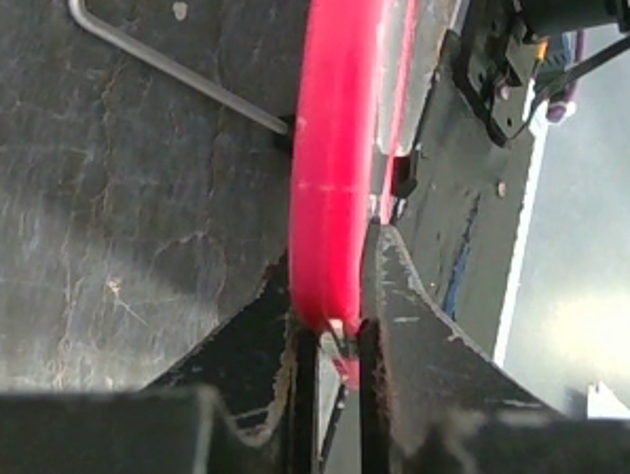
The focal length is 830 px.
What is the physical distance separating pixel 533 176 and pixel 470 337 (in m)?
0.45

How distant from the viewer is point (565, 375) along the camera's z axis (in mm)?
545

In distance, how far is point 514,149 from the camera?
0.50 metres

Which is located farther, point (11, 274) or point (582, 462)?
point (11, 274)

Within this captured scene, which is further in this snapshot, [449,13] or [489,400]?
[449,13]

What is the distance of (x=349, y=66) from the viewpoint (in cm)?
6.8

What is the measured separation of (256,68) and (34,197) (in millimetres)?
111

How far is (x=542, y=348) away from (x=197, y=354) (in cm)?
45.1

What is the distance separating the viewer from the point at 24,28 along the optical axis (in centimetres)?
23.9

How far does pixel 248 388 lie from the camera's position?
0.275 ft

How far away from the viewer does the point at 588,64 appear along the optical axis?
0.51 metres

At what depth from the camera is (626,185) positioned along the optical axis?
26.44 inches

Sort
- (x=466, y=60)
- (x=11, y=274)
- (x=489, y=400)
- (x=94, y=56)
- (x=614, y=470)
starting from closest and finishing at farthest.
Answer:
(x=614, y=470) < (x=489, y=400) < (x=11, y=274) < (x=94, y=56) < (x=466, y=60)

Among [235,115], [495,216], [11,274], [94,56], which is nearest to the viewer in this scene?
[11,274]

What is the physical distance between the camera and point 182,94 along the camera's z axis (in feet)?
0.95

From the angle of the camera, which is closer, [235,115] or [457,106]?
[235,115]

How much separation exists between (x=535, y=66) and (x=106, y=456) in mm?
503

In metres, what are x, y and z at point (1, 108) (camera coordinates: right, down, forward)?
(-0.088, -0.036, 0.233)

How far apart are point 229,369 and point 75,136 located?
18.2cm

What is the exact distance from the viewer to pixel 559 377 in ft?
1.75

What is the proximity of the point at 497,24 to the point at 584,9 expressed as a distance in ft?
0.17

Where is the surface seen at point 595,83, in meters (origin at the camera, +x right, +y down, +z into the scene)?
(0.218, -0.119, 0.627)

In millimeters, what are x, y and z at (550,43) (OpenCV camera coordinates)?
(163, -133, 555)
